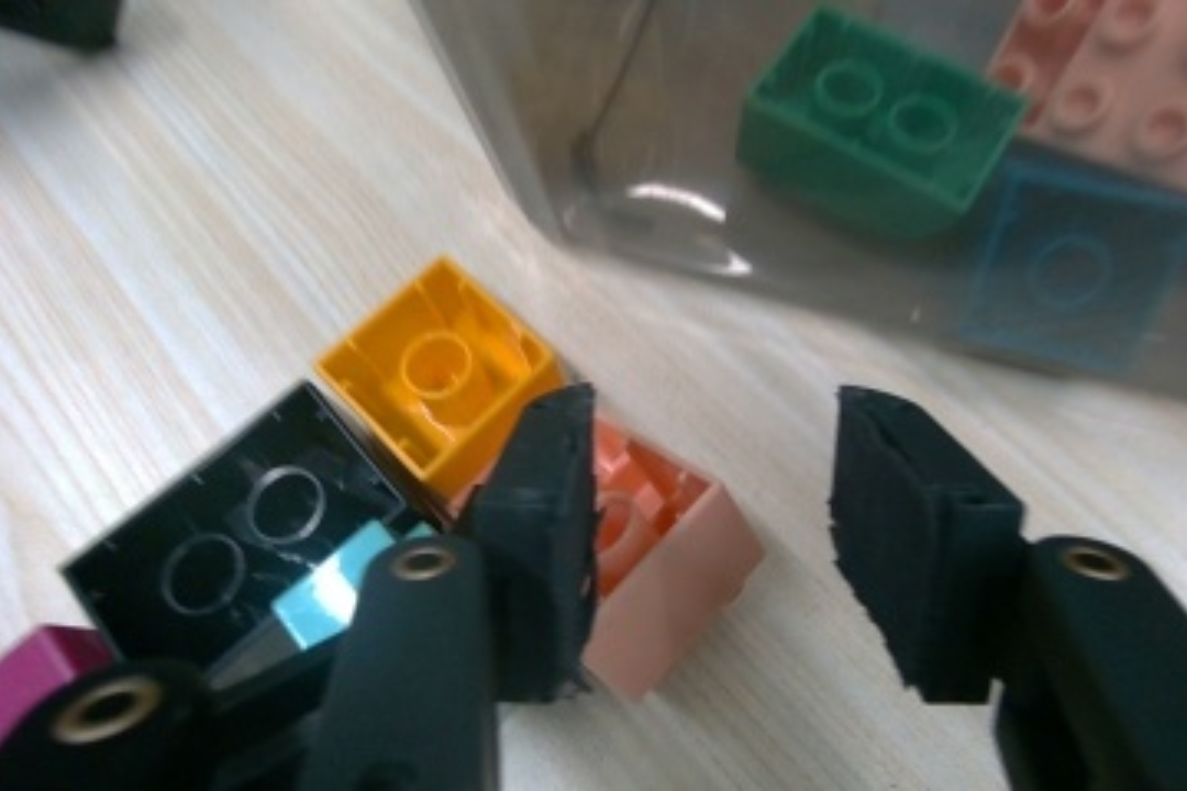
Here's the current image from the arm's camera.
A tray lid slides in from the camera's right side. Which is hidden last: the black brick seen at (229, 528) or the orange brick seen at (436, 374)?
the black brick
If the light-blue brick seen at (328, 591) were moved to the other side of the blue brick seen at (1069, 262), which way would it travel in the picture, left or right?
right
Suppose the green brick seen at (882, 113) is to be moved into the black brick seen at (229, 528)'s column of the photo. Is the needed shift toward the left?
yes
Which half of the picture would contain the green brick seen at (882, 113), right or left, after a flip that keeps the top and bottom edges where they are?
left
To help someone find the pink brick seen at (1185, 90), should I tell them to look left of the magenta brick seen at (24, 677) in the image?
no
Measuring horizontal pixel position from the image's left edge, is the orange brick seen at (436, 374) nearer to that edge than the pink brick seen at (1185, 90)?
yes
